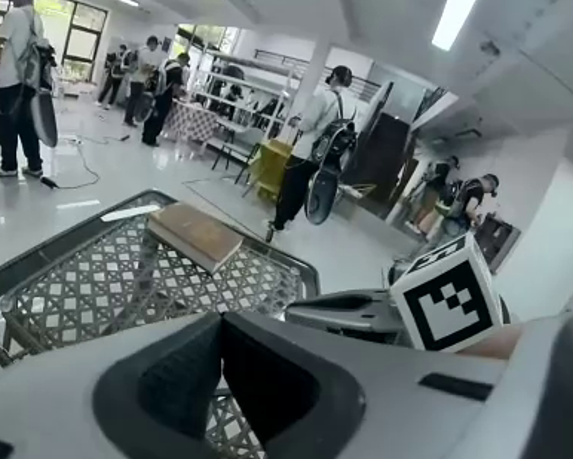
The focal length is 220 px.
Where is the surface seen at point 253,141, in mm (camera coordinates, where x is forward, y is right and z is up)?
(3097, -446, 1277)

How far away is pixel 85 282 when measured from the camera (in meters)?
0.296

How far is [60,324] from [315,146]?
1786 millimetres

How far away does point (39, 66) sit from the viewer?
62.2 centimetres

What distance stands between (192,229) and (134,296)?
0.701 ft

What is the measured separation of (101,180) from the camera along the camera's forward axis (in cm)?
154.1

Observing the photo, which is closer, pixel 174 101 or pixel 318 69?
pixel 174 101

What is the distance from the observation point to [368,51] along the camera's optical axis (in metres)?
3.046

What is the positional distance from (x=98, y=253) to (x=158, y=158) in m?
2.668

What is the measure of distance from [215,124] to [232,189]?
1.312 m

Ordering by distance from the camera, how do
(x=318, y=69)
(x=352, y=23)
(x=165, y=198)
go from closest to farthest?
(x=165, y=198) → (x=352, y=23) → (x=318, y=69)

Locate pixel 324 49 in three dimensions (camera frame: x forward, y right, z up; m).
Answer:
(3.178, 0.814, 2.936)

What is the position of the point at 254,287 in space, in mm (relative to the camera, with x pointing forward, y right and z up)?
(549, -74, -144)

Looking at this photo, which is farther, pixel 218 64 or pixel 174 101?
pixel 218 64

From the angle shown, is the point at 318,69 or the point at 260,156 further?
the point at 318,69

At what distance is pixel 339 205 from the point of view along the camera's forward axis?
3.801 metres

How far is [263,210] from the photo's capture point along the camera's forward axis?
2.590m

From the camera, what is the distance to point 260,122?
3559 millimetres

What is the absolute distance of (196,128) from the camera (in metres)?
2.897

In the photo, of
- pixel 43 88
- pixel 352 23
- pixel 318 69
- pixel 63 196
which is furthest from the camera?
pixel 318 69

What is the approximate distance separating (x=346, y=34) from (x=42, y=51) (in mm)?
3834

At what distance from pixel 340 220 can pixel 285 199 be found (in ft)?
5.855

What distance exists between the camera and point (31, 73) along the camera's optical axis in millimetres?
605
